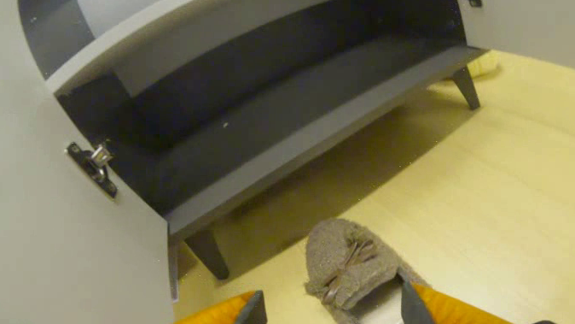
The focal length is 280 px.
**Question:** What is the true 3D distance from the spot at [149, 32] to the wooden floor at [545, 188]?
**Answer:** 0.489 m

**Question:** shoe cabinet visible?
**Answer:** yes

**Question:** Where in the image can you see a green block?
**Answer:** I can't see the green block here.

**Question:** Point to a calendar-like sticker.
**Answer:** This photo doesn't show any calendar-like sticker.

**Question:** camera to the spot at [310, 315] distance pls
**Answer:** 0.255 m

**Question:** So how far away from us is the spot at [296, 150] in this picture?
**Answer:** 0.269 m

